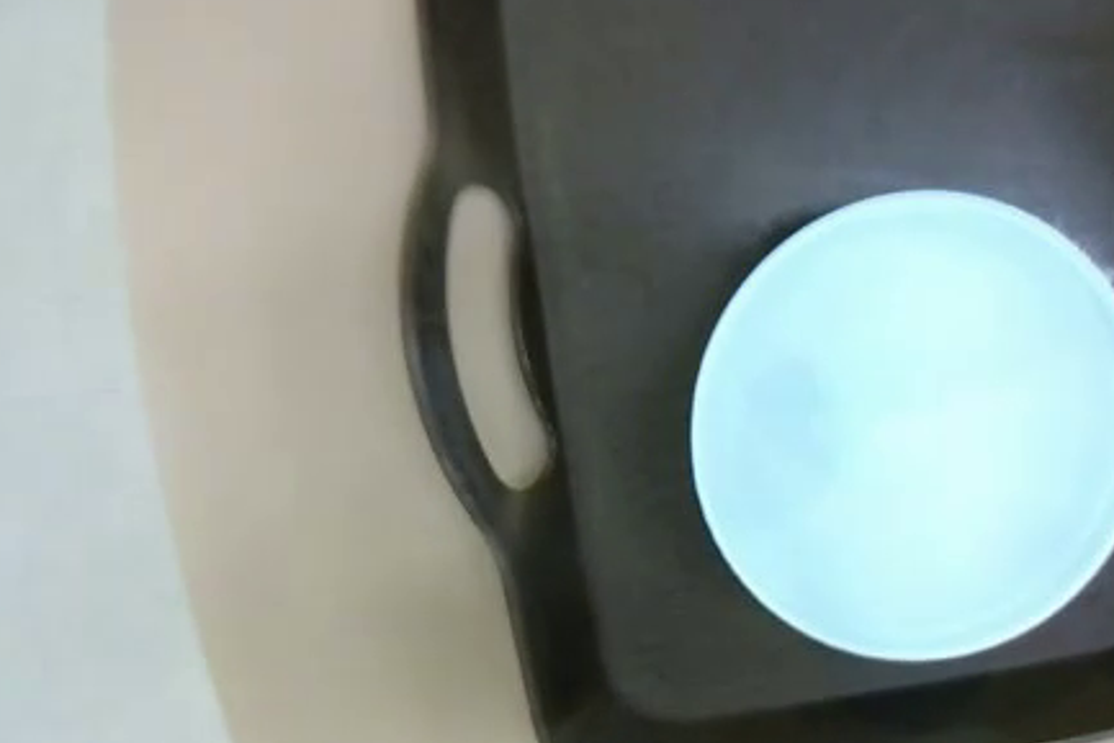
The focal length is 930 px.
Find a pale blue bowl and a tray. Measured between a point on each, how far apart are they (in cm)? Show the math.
Pale blue bowl: pixel (919, 440), depth: about 25.9 cm
Tray: pixel (695, 42), depth: about 24.7 cm
Offset in the image plane: about 13.0 cm
Depth offset = 25.9 - 24.7 = 1.2 cm
Total distance = sqrt(offset in the image plane^2 + depth offset^2) = sqrt(13.0^2 + 1.2^2) = 13.1 cm
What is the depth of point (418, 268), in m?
0.250
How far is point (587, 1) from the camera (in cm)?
24.1
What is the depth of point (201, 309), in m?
0.242
